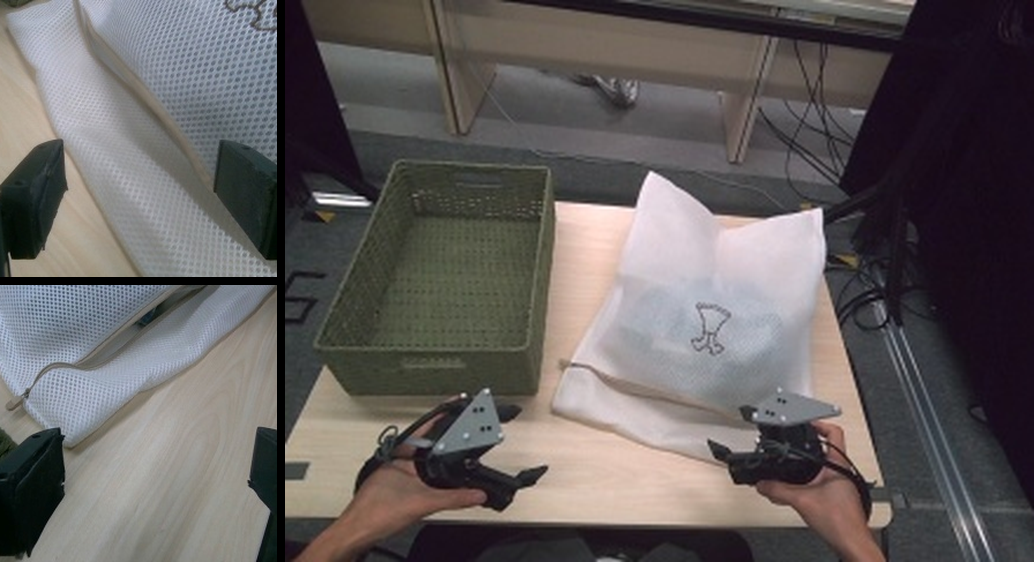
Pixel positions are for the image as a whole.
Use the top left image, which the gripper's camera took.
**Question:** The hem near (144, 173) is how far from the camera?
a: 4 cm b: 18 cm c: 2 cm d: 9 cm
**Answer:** b

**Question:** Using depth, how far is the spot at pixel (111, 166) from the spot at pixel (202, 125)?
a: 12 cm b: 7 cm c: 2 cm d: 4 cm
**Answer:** b

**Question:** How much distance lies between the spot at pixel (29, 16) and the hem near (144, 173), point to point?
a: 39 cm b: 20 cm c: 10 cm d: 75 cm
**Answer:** b

